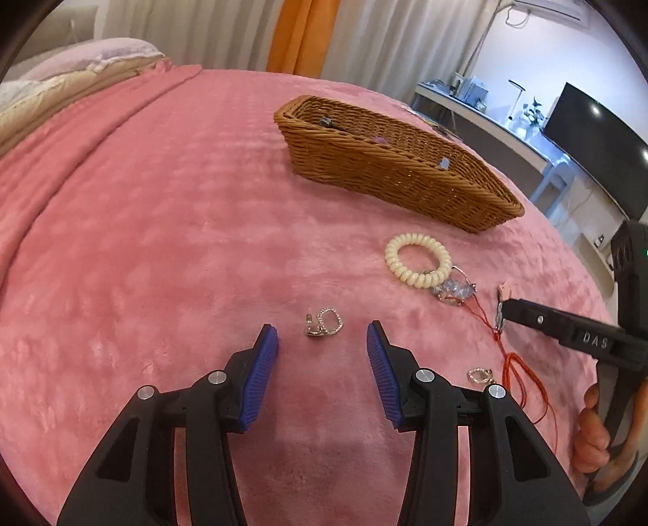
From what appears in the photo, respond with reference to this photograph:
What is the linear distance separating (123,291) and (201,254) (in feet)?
0.185

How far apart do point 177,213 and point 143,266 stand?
0.053m

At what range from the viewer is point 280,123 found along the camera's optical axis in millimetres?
180

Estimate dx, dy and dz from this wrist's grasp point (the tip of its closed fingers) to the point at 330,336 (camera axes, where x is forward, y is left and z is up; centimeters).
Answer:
(0.0, -0.4, -0.2)

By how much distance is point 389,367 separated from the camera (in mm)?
84

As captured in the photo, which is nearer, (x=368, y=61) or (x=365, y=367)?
(x=365, y=367)

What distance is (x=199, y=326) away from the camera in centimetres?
11.3

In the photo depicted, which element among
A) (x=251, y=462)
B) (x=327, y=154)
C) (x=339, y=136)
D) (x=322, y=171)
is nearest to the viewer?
(x=251, y=462)

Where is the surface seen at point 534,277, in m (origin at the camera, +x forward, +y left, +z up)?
(0.242, -0.278, -0.012)

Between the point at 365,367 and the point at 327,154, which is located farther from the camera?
the point at 327,154

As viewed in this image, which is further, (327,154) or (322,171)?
(322,171)

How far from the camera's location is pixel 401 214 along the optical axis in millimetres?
237

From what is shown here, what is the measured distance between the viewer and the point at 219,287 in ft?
0.432

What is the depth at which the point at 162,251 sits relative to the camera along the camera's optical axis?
13.5 centimetres

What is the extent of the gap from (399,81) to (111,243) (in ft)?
7.559

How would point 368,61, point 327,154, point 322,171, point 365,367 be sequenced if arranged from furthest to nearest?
point 368,61
point 322,171
point 327,154
point 365,367

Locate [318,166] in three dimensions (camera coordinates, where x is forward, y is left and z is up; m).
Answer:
(0.217, 0.005, 0.094)

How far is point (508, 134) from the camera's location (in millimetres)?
1007

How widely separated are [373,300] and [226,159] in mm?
203

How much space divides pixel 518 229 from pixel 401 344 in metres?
0.370

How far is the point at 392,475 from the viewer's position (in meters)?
0.084

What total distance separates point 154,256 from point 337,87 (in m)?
1.126

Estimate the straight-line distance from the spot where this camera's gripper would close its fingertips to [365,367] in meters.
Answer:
0.029

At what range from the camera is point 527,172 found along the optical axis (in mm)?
1166

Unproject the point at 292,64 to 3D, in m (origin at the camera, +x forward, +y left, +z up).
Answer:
(1.351, 0.227, 1.481)

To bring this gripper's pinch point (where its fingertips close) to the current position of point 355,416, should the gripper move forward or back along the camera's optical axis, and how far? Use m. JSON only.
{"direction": "back", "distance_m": 0.027}

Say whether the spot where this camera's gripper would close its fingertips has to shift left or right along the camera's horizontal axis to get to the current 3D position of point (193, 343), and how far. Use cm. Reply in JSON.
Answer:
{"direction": "left", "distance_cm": 6.4}
